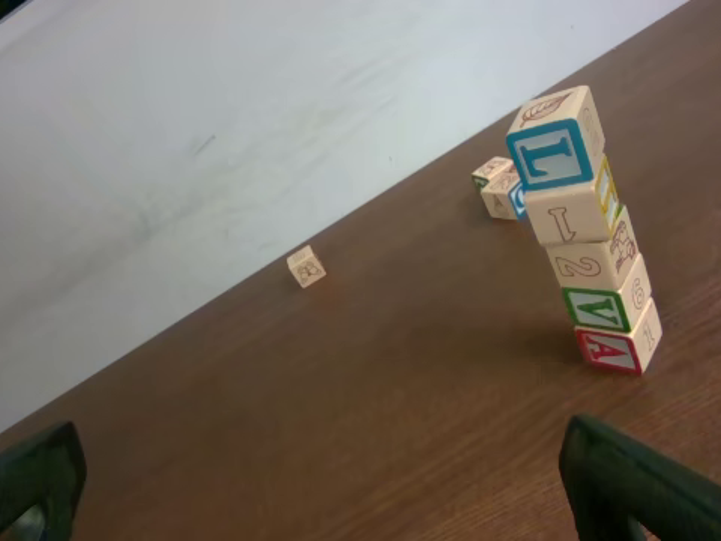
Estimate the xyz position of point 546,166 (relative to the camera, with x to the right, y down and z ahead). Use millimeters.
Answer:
(80, -45, 218)

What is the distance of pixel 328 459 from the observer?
0.326 meters

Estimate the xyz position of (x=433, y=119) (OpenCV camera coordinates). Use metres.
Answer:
(0.089, -0.187, 0.611)

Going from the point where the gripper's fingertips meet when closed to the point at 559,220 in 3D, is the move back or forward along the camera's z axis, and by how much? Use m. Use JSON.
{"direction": "forward", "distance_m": 0.136}

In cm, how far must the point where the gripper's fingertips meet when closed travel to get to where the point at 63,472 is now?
4.7

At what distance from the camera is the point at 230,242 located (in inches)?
24.31

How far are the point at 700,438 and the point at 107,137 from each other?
584mm

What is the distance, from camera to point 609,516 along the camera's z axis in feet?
0.272

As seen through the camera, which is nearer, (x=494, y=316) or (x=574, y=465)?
(x=574, y=465)

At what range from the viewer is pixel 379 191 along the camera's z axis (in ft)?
2.082

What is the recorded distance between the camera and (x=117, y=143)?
21.30 inches

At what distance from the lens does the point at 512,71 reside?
60.9cm

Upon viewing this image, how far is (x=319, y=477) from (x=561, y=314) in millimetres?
190

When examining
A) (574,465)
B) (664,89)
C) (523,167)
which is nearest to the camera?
(574,465)

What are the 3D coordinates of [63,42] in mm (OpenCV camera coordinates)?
(-314, -241, 491)

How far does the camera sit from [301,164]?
1.958ft

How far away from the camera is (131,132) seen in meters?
0.540

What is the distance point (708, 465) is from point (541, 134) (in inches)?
6.34

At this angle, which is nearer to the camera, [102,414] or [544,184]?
[544,184]

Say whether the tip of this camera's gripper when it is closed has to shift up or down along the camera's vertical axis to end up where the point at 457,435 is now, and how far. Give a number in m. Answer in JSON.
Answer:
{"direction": "down", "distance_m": 0.063}

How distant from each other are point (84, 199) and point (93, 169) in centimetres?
3.9

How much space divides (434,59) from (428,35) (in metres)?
0.027

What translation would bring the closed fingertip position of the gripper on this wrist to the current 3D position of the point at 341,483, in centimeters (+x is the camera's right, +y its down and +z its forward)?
(-0.4, 9.9, 21.0)

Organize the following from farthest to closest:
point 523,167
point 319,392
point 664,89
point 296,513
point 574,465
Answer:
1. point 664,89
2. point 319,392
3. point 296,513
4. point 523,167
5. point 574,465

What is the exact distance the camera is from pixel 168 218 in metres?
0.587

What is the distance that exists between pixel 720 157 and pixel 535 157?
9.60 inches

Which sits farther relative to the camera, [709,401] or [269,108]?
[269,108]
